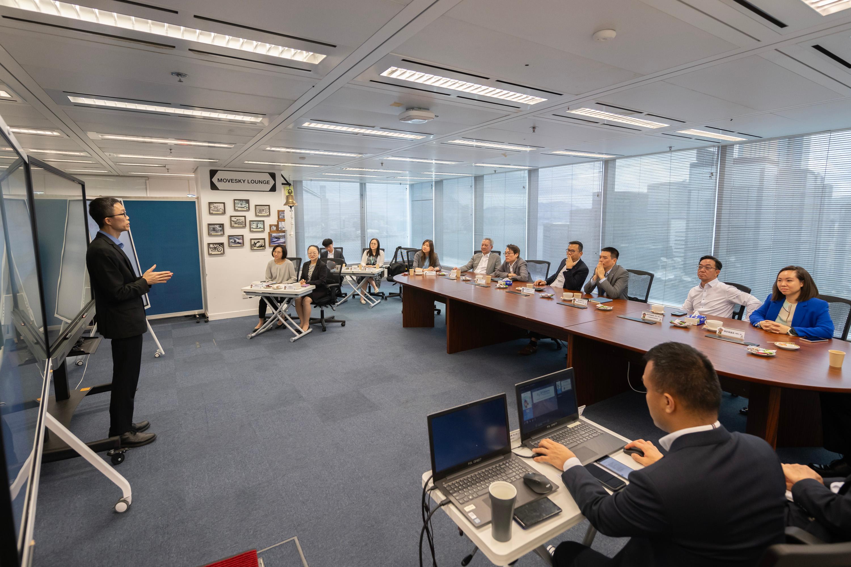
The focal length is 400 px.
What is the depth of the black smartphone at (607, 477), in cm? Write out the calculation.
Edge pixels: (584, 466), (621, 488)
Physical span across the line of sight ≈ 16.4 cm
Span in the image = sqrt((621 - 584)^2 + (488 - 466)^2) = 43 px
Depth = focal length * physical span / span in the image = 400 * 16.4 / 43 = 152.6 cm
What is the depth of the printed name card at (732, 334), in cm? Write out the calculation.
Edge pixels: (716, 331), (744, 337)
Physical span across the line of sight ≈ 21.6 cm
Span in the image = sqrt((744 - 716)^2 + (337 - 331)^2) = 29 px
Depth = focal length * physical span / span in the image = 400 * 21.6 / 29 = 297.9 cm
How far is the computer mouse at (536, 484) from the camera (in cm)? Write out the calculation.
Edge pixels: (526, 473), (549, 491)
Physical span across the line of sight ≈ 10.7 cm
Span in the image = sqrt((549 - 526)^2 + (491 - 473)^2) = 29 px
Depth = focal length * physical span / span in the image = 400 * 10.7 / 29 = 147.6 cm
